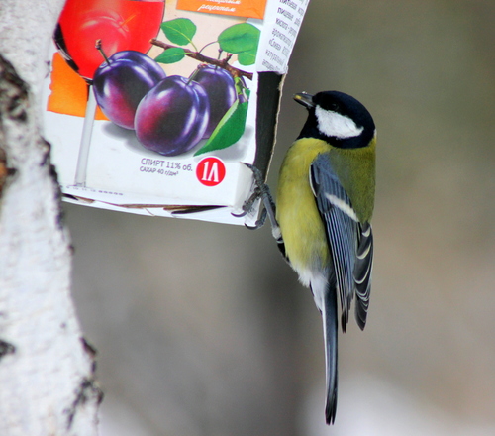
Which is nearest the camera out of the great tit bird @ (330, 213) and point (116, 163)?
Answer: point (116, 163)
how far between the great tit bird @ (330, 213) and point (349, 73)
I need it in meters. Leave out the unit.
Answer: 0.139
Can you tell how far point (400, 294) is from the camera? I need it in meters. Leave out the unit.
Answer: 0.455
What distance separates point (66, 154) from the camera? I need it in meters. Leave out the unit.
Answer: 0.286
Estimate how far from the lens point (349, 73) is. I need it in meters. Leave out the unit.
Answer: 0.454
